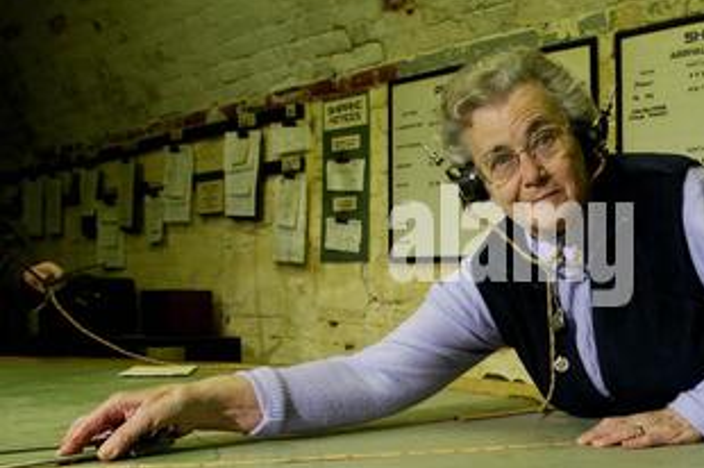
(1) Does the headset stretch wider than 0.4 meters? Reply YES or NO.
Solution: NO
